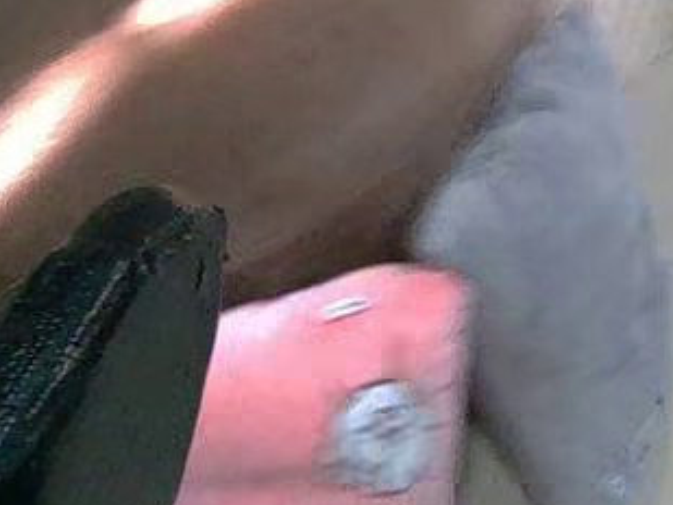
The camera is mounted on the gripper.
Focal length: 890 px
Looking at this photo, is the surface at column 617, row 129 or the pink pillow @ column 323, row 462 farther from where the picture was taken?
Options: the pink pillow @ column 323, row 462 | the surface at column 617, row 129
the surface at column 617, row 129
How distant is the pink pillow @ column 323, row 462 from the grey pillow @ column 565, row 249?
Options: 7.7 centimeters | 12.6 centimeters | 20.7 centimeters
20.7 centimeters
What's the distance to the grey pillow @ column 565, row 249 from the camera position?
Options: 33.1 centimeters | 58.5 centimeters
58.5 centimeters
